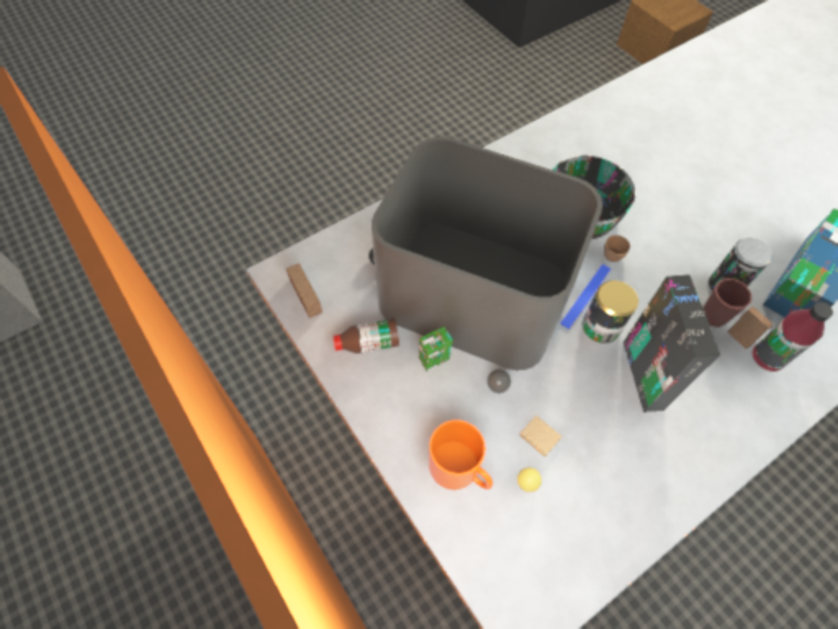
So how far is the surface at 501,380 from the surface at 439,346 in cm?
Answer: 12.4
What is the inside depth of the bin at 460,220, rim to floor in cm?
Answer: 23.3
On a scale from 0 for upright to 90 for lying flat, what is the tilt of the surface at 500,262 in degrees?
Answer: 90
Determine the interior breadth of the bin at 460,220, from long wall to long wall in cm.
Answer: 24.7
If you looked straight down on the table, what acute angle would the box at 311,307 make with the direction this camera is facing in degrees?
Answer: 30
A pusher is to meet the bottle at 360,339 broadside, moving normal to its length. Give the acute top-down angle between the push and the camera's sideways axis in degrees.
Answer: 77
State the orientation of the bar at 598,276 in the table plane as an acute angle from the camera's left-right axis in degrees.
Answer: 54
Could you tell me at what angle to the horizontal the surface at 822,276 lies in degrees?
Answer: 0
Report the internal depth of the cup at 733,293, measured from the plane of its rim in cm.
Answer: 7.4
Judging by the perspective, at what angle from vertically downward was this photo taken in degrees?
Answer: 30
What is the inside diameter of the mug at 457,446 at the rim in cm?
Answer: 8.1
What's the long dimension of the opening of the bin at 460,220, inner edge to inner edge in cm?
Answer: 31.9
